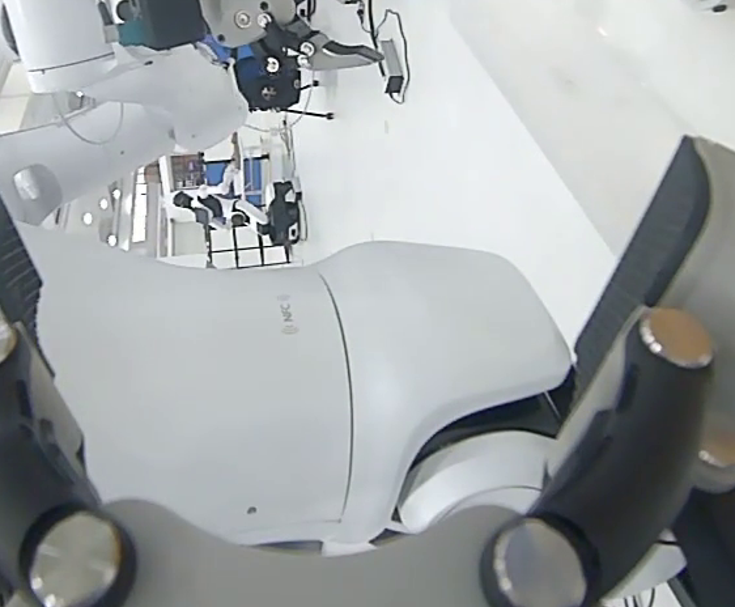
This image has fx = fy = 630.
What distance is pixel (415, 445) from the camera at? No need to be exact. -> Around 0.51m.
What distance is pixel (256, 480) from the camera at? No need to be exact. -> Around 0.48m.
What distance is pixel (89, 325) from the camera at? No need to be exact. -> Around 0.45m.
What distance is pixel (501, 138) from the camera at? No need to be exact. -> Around 1.90m.
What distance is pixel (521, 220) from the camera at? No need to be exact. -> Around 1.89m.
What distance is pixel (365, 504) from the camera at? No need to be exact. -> Around 0.52m.
